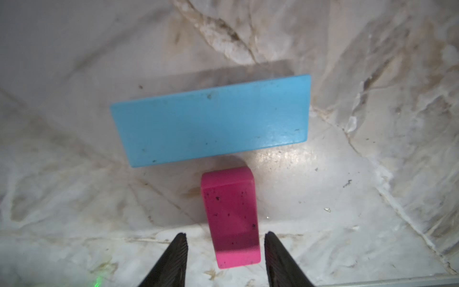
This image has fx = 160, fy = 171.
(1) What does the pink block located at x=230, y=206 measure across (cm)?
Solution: 2.8 cm
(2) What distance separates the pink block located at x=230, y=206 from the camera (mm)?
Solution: 87 mm
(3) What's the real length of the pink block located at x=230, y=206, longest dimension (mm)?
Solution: 61 mm
